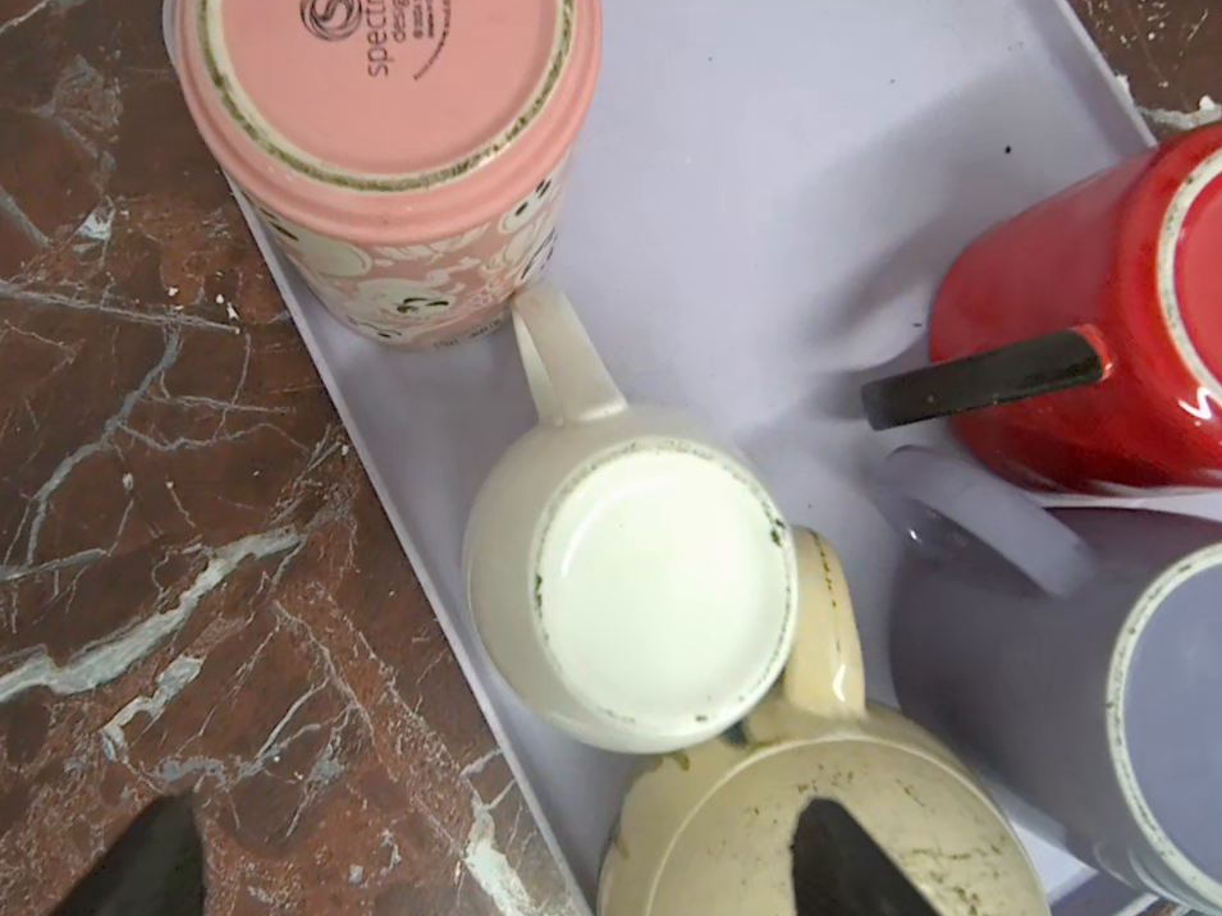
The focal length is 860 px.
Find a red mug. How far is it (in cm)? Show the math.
Location: (1198, 325)
Opposite edges: (1149, 152), (1168, 488)
Size in pixels = √((1168 − 1149)² + (488 − 152)²) = 337 px
Physical size ≈ 7.7 cm
Distance from the camera = focal length × physical size ÷ size in pixels = 860 × 7.7 ÷ 337 = 19.6 cm
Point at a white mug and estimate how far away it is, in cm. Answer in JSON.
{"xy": [627, 554], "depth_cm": 16.8}
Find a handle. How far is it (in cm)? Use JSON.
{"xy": [951, 485], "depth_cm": 21.9}
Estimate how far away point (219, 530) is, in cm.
27.0
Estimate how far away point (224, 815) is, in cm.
25.8
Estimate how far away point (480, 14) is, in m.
0.172
